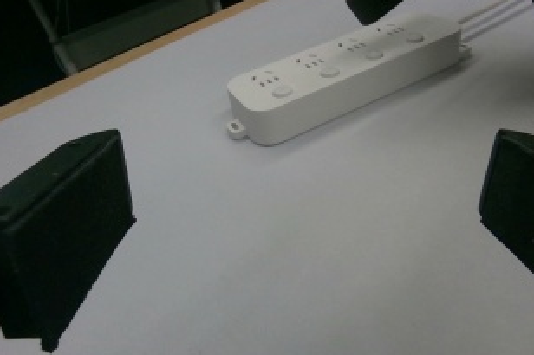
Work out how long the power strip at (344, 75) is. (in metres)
0.205 metres or so.
